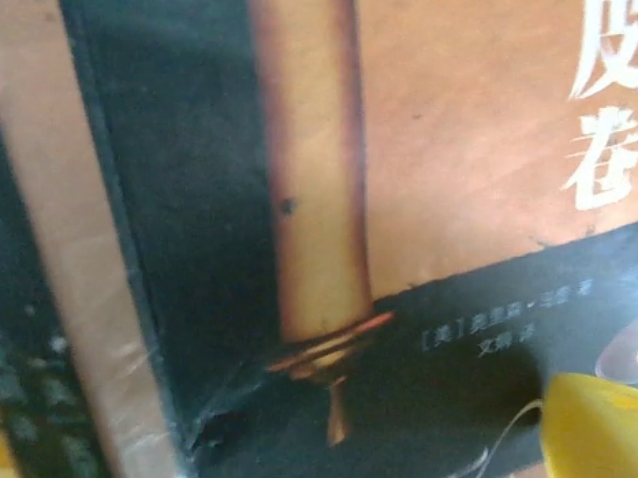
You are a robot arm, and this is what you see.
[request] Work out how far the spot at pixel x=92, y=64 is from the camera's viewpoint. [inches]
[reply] The spot at pixel x=92, y=64 sits about 2.0 inches away.
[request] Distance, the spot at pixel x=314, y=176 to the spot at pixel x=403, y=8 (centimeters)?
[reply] I'd say 2.3 centimeters.
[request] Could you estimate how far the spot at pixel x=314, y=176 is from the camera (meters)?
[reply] Roughly 0.065 meters from the viewpoint.
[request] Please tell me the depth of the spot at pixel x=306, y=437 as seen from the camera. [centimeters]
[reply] I'd estimate 7.4 centimeters.
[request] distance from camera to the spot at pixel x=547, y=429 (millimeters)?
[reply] 92 millimeters from the camera.
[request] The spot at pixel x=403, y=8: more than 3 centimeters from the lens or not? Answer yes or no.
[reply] yes
